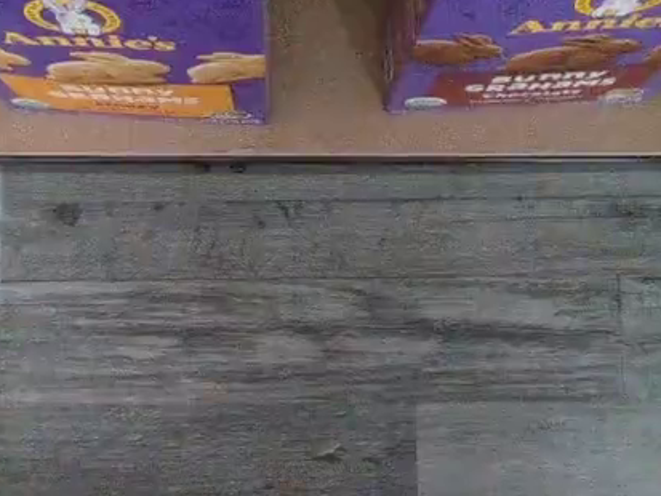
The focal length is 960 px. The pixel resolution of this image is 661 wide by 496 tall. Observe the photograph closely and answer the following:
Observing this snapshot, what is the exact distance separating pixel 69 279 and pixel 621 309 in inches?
13.11

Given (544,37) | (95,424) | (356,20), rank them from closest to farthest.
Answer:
1. (544,37)
2. (356,20)
3. (95,424)

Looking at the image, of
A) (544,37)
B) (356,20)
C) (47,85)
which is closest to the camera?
(544,37)

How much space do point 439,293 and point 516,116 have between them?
11.9cm

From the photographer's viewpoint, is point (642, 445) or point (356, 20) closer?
point (356, 20)

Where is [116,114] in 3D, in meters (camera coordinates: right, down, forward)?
(-0.116, -0.072, 0.518)

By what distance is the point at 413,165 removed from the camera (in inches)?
23.35

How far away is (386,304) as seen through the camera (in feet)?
1.912

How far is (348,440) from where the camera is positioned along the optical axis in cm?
57.2

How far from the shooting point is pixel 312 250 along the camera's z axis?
23.01 inches

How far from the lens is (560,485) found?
0.576m

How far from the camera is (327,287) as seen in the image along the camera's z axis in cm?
58.2

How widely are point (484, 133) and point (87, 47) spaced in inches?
9.14

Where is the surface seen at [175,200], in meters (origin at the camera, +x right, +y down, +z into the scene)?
(-0.094, -0.029, 0.583)

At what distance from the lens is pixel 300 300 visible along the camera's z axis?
1.905 feet

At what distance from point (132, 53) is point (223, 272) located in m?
0.213

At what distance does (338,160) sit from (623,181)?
7.28 inches

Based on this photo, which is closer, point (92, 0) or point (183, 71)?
point (92, 0)

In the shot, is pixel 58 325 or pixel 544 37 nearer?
pixel 544 37

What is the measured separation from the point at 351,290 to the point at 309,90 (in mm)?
128

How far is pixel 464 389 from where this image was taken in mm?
579

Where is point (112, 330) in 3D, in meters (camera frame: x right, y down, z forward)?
(-0.131, 0.049, 0.573)

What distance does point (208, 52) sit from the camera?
38.8cm
